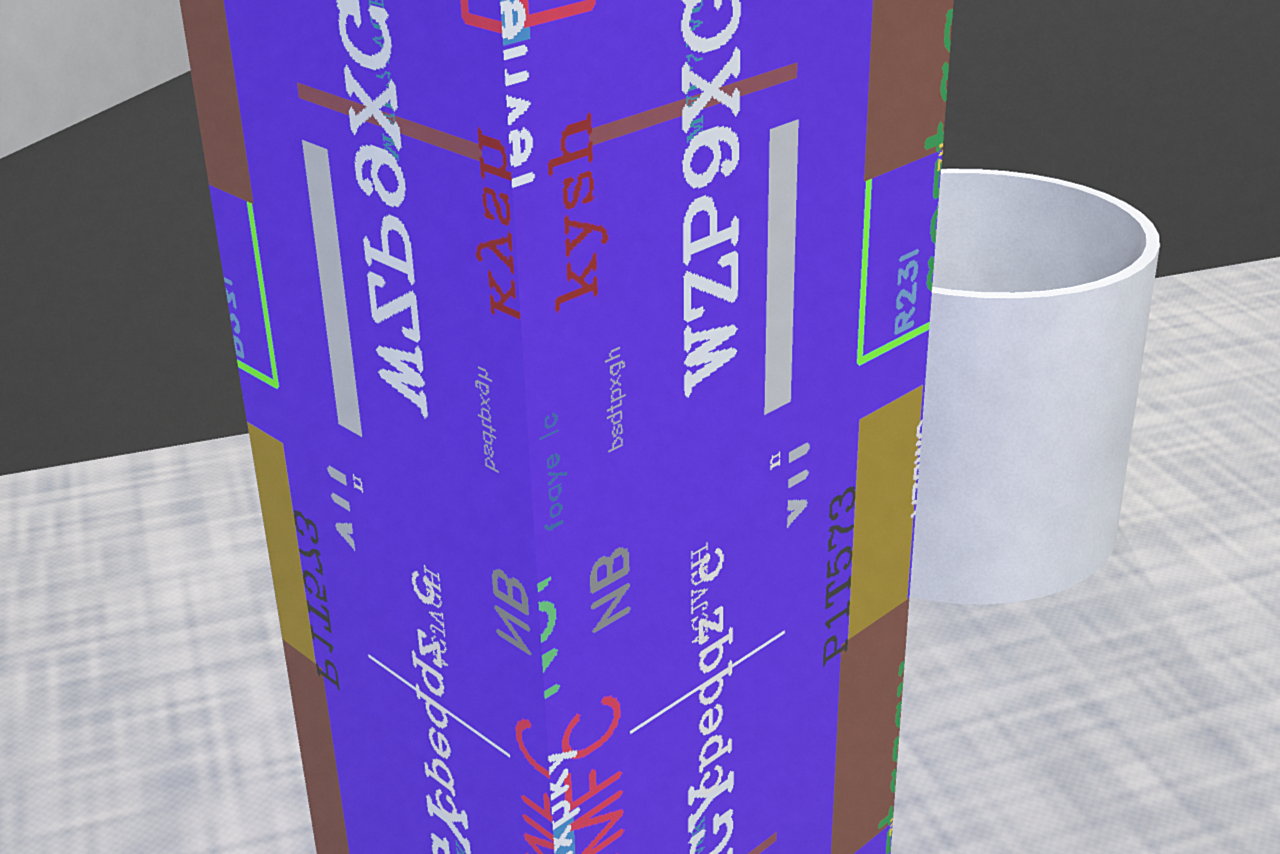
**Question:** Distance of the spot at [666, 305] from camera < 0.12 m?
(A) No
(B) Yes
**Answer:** A

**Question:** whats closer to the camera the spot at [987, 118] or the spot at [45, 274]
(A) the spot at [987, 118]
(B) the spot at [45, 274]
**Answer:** B

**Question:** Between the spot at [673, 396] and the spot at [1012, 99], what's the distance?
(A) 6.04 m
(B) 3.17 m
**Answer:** B

